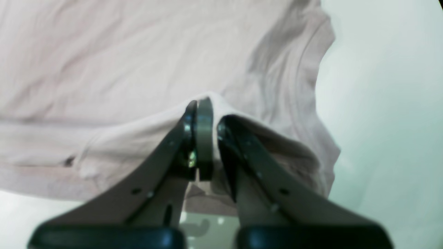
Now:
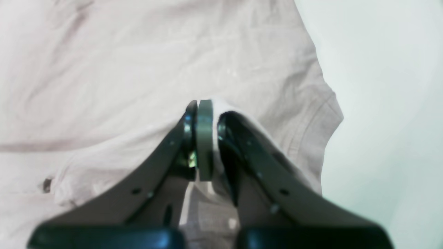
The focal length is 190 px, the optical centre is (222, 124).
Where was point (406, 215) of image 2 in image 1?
[378, 119]
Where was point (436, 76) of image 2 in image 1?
[409, 14]
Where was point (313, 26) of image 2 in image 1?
out of view
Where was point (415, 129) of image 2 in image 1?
[390, 53]
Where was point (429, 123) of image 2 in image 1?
[401, 50]
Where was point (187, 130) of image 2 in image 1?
on the gripper
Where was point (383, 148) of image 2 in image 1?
[364, 67]
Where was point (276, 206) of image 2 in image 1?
on the gripper
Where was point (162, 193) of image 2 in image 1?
on the gripper
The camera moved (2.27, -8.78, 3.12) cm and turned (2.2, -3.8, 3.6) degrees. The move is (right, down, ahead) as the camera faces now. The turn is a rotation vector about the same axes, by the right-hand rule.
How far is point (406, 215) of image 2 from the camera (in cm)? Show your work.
In image 1: (378, 119)
Lens distortion: too large to triangulate
Depth: about 16.0 cm
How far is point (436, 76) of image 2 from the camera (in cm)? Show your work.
In image 1: (409, 14)
Lens distortion: too large to triangulate
Depth: about 17.3 cm
